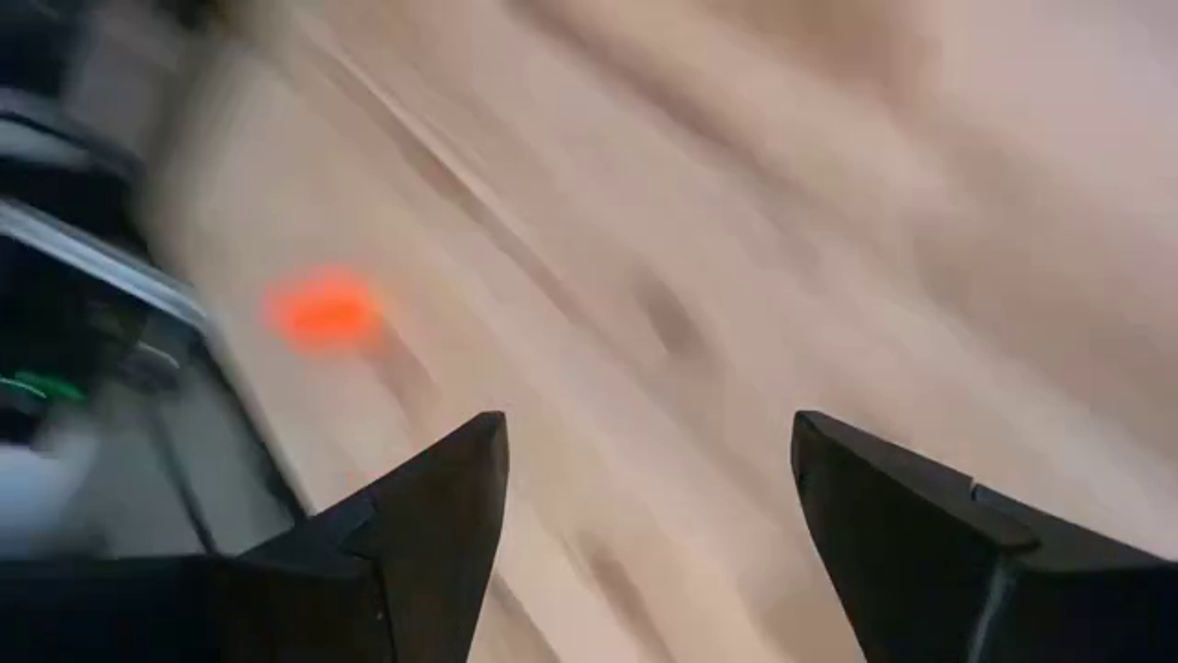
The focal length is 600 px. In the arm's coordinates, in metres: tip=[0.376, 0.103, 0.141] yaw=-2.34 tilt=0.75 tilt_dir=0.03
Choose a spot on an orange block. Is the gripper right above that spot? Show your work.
Orange block: pixel (324, 308)
Where the gripper would land: (839, 426)
Gap right in the image ≈ -0.311 m
Gap up in the image ≈ 0.074 m
Image right, in the arm's axes = (cos(yaw), sin(yaw)) = (cos(-2.34), sin(-2.34)) = (-0.696, -0.718)
Image up, in the arm's axes = (-sin(yaw), cos(yaw)) = (0.718, -0.696)
Move = gap right * image right + gap up * image up = -0.311 * (-0.696, -0.718) + 0.074 * (0.718, -0.696) = (0.270, 0.172) m
New position = tip + move = (0.376, 0.103) + (0.270, 0.172) = (0.646, 0.275) m
Distance to move = sqrt(0.270^2 + 0.172^2) = 0.320 m
Lined up (within 0.02 m)? 0.320 >= 0.02, so no
